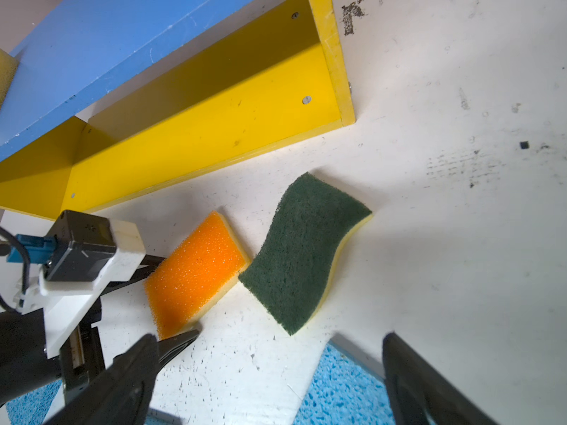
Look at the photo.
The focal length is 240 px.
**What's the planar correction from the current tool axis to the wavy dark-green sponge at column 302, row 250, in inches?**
Right 1.0 in, then down 1.0 in.

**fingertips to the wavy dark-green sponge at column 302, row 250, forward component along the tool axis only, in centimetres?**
9.8 cm.

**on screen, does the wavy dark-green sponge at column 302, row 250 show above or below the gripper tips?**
Above.

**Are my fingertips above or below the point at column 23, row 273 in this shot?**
Below.

